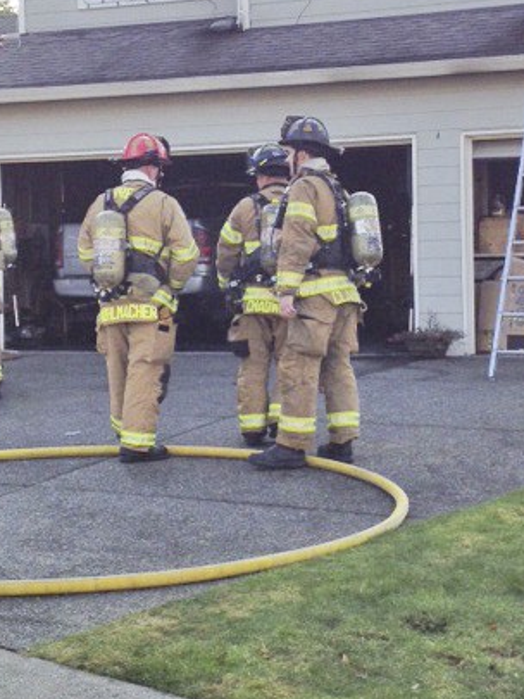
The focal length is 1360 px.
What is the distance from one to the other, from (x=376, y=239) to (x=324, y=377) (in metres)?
0.89

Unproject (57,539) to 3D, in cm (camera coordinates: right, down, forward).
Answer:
(-97, 90, 649)

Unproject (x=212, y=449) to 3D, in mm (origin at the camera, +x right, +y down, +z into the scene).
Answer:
(-301, 611, 8368)

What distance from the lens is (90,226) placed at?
8325 millimetres

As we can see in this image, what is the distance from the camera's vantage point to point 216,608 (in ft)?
17.3

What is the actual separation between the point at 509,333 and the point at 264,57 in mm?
3811

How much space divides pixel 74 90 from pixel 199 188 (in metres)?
2.10

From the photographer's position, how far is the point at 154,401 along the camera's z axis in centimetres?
816

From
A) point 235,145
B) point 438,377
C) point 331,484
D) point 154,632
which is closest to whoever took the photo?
point 154,632

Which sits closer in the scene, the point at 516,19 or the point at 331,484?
the point at 331,484

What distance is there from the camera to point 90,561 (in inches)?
240

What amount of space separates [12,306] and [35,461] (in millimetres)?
7515

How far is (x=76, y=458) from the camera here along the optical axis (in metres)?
8.51

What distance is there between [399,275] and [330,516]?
10.0m

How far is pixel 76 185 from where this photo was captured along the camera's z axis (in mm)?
17038

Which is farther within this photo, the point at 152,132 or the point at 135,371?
the point at 152,132

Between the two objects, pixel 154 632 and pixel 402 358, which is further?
pixel 402 358

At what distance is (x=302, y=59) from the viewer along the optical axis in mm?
13786

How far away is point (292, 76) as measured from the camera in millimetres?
13476

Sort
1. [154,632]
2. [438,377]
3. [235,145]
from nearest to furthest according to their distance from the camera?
[154,632]
[438,377]
[235,145]

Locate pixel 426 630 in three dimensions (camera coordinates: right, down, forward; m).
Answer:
(0.60, 1.02, 4.98)

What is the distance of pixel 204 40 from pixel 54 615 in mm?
10730

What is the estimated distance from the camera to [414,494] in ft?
24.0
